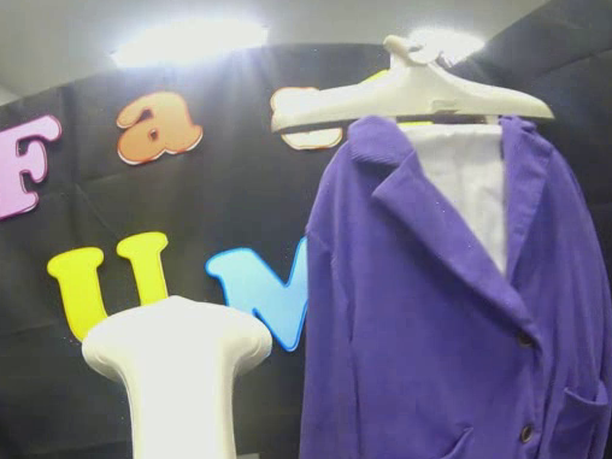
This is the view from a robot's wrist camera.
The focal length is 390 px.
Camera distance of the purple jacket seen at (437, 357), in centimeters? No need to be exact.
36 cm or so.

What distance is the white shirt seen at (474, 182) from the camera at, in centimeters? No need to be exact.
Close to 41 cm.

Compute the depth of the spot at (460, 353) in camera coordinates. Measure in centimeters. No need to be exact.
Around 36 cm.

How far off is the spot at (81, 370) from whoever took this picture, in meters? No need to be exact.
About 0.75 m.

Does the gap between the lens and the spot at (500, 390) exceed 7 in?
Yes

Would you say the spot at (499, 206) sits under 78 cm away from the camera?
Yes

